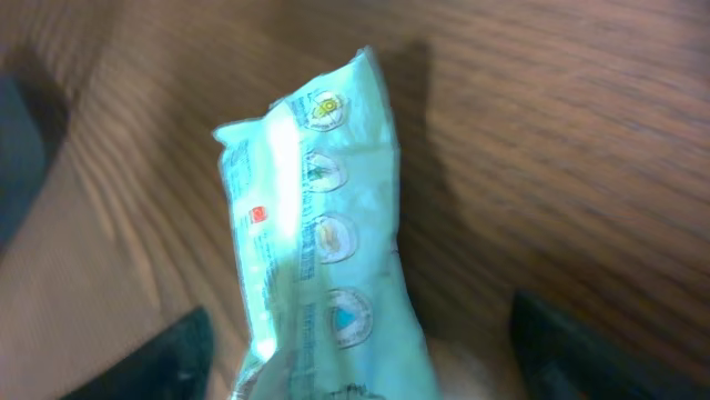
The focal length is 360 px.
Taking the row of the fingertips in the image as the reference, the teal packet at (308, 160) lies above it.
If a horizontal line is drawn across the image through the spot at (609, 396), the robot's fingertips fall above it.
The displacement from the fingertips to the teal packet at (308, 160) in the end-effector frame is 1cm left, 4cm up and 2cm forward.
